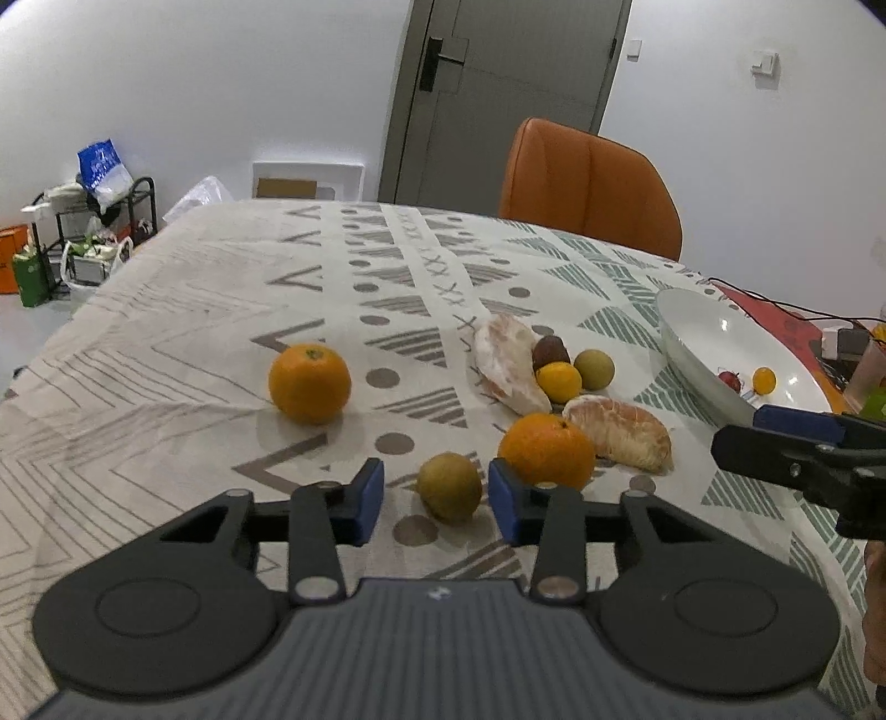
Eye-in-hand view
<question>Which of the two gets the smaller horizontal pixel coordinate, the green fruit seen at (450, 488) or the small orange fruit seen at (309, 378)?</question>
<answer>the small orange fruit</answer>
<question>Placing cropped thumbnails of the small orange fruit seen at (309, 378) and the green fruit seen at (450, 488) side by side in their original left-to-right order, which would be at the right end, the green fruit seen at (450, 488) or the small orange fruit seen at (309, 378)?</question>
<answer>the green fruit</answer>
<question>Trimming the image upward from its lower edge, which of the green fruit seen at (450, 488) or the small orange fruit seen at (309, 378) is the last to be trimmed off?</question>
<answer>the small orange fruit</answer>
